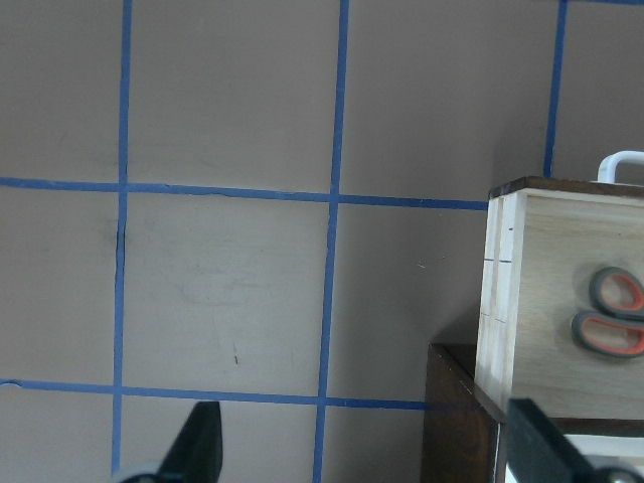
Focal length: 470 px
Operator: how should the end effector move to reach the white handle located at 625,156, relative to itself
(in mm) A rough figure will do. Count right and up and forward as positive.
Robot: [238, 105, 237]
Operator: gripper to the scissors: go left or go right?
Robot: right
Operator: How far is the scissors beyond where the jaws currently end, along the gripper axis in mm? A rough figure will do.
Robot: 254
